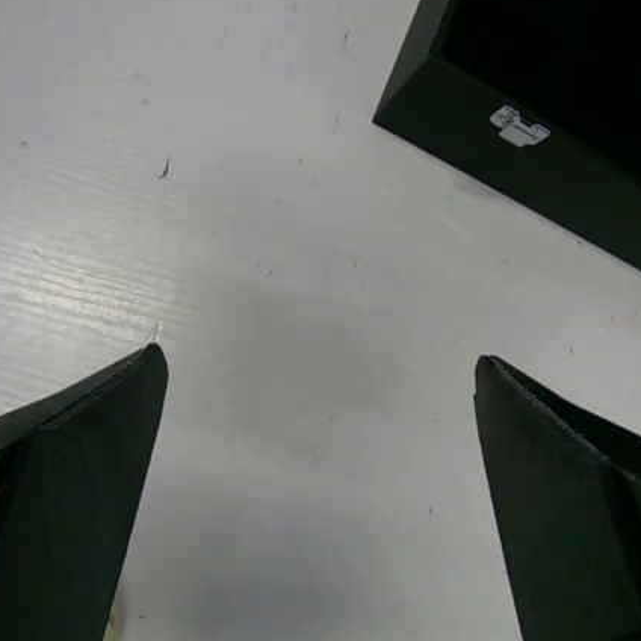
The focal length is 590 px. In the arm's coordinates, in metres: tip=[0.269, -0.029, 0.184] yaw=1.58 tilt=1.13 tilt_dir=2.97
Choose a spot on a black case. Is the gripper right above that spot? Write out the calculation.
Black case: pixel (558, 50)
Where the gripper would land: (213, 395)
Offset right in the image ~ 0.198 m
Offset up in the image ~ 0.220 m
Image right, in the arm's axes = (cos(yaw), sin(yaw)) = (cos(1.58), sin(1.58)) = (-0.009, 1.000)
Image up, in the arm's axes = (-sin(yaw), cos(yaw)) = (-1.000, -0.009)
Move = offset right * image right + offset up * image up = 0.198 * (-0.009, 1.000) + 0.220 * (-1.000, -0.009) = (-0.222, 0.196) m
New position = tip + move = (0.269, -0.029) + (-0.222, 0.196) = (0.047, 0.167) m
Length of the move = sqrt((-0.222)**2 + 0.196**2) = 0.296 m
Lined up (within 0.02 m)? 0.296 >= 0.02, so no
